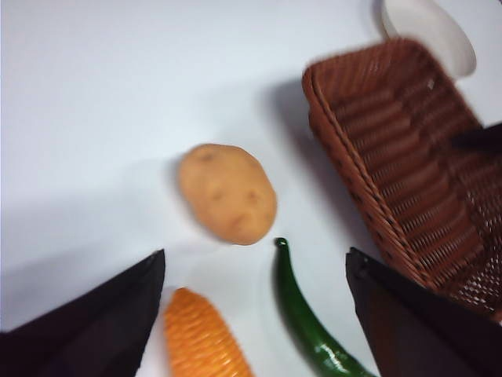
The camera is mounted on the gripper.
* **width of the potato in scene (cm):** 6.9
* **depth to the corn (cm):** 22.5
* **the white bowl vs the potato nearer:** potato
